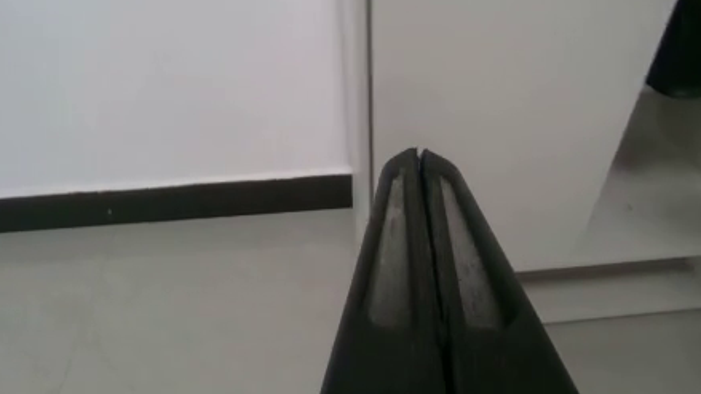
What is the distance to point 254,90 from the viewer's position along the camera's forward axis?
0.663m

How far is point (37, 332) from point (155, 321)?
0.147m

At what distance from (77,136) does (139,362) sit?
0.301m

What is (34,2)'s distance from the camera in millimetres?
578

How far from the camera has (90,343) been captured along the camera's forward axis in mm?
663

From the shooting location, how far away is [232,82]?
653 mm

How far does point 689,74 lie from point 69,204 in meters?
0.774

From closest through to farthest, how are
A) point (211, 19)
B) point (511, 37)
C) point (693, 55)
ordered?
point (511, 37) < point (693, 55) < point (211, 19)

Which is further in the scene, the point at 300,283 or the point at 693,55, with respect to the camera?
the point at 300,283

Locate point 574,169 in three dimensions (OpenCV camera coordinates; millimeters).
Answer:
(207, -26, 471)

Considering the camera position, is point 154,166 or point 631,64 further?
point 154,166

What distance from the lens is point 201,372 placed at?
2.085 ft

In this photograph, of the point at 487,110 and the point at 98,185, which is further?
the point at 98,185

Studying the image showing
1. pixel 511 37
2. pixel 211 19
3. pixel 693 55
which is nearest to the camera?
pixel 511 37

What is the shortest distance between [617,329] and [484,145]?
38.9 cm

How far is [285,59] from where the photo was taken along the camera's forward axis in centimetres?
63.8

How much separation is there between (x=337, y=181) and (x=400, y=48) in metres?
0.397

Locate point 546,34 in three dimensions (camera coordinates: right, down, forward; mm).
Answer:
(145, -121, 374)

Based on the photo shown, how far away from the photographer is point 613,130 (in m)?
0.443

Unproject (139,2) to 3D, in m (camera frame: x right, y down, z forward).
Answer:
(-0.235, -0.218, 0.585)

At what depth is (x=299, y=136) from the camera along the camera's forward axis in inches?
27.99

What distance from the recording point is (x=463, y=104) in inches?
16.08

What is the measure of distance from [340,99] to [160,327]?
1.220ft
